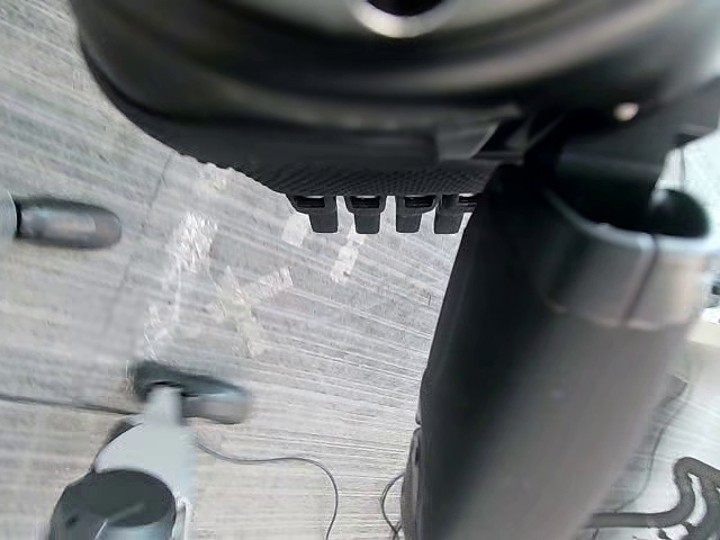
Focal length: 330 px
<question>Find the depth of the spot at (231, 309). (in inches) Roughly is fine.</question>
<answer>23 in</answer>
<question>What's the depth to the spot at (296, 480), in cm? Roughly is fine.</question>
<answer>74 cm</answer>
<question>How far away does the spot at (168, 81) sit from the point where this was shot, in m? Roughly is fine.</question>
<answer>0.05 m</answer>
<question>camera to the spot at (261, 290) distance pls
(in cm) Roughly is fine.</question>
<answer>61 cm</answer>
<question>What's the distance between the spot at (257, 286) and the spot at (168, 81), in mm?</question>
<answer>589 mm</answer>
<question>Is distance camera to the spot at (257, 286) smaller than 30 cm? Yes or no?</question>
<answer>no</answer>
